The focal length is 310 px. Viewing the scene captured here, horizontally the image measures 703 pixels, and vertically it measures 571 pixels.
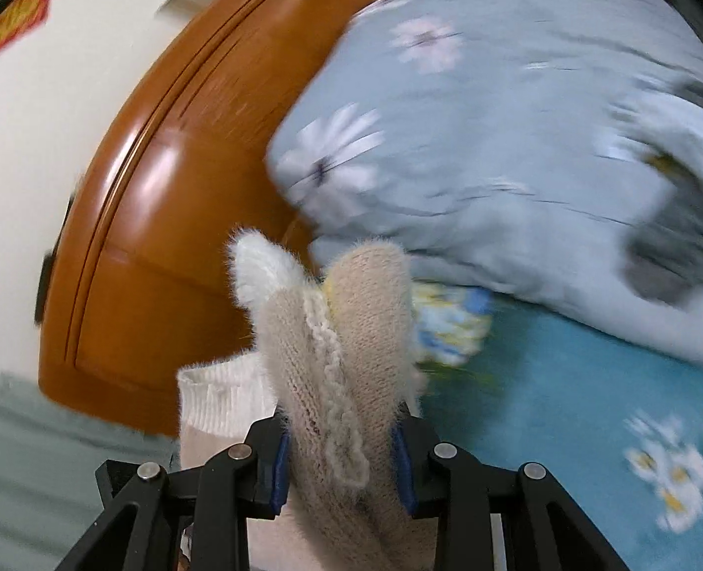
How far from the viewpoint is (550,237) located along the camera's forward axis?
31.8 cm

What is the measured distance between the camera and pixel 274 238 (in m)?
0.69

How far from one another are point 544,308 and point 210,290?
635mm

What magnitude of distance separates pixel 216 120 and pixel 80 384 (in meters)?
0.66

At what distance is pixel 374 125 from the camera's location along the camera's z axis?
461 millimetres

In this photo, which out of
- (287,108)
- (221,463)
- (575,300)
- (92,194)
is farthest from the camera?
(287,108)

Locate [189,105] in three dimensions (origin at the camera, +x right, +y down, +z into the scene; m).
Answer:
(-0.330, -0.388, 0.492)

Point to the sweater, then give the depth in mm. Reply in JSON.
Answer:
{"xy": [340, 352], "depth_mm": 102}

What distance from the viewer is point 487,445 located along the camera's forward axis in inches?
14.06

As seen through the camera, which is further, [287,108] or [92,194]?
[287,108]

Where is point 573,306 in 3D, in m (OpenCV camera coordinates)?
(0.273, 0.018, 0.302)

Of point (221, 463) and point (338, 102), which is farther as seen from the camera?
point (338, 102)

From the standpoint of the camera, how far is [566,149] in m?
0.35

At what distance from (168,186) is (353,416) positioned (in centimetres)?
61.4

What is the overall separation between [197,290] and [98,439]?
556 mm

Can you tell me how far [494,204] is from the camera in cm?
37.3

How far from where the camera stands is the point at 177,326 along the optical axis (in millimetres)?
587

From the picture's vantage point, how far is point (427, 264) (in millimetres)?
505
